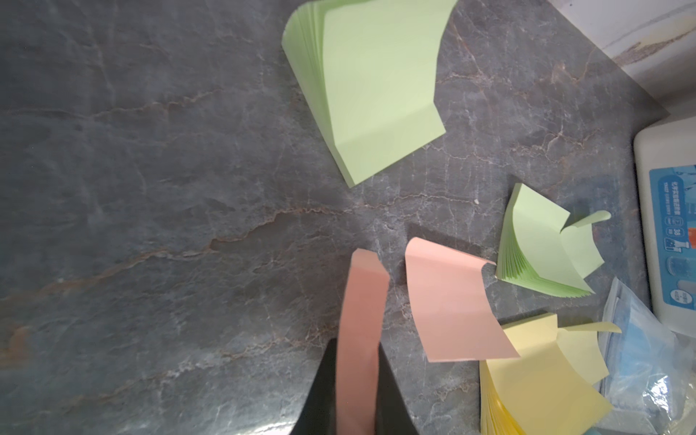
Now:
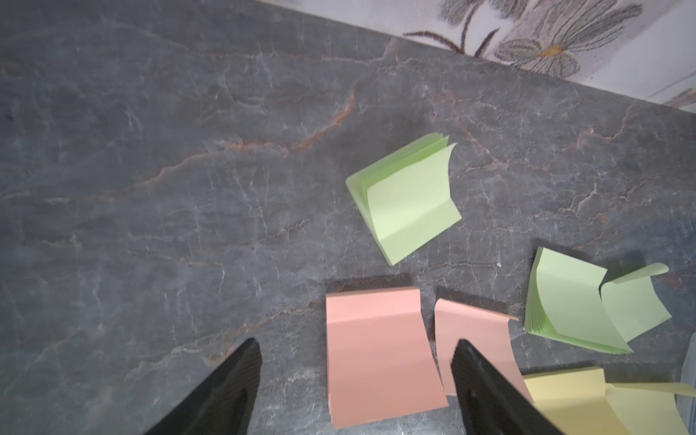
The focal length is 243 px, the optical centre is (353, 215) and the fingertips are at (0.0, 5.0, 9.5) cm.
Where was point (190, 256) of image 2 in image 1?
out of view
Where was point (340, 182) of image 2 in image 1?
[272, 41]
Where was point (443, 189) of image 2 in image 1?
[428, 84]
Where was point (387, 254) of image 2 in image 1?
[348, 169]
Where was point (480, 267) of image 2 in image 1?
[458, 202]
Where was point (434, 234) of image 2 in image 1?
[412, 148]
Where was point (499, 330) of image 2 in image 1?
[472, 279]
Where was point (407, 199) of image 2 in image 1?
[383, 83]
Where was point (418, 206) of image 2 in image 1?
[394, 105]
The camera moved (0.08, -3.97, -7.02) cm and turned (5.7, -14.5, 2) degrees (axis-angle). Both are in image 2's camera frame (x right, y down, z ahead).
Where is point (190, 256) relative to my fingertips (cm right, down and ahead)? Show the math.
Match in image 1: out of view, so can't triangulate
Estimated depth ≈ 17.2 cm
Right of the camera ≈ -11.5 cm
Down from the camera ≈ 2.7 cm
From the fingertips = (right, down, depth) - fingertips = (-11.5, 2.7, 17.2) - (0.0, 5.0, 9.5) = (-11.5, -2.3, 7.7) cm
Between the fingers? no
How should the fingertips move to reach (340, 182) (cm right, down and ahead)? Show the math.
Match in image 1: (272, 41)
Lens distortion: small
With the camera's turn undone = (272, 41) rotated by (-5.7, 14.5, -2) degrees = (334, 84)
Parallax in y = 84 - 182 = -98 px
Pixels from centre = 84 - 215 = -131 px
Depth = (focal length · move down - pixels from centre · move ahead) / parallax = (243 · (-3.97) - (-131) · (-7.02)) / (-98) = (-964.71 - 919.62) / (-98) = -1884.33 / (-98) = 19.2 cm
Right of the camera ≈ -1.0 cm
Down from the camera ≈ -2.4 cm
From the fingertips = (right, down, depth) - fingertips = (-1.0, -2.4, 19.2) - (0.0, 5.0, 9.5) = (-1.0, -7.4, 9.7) cm
Between the fingers? no
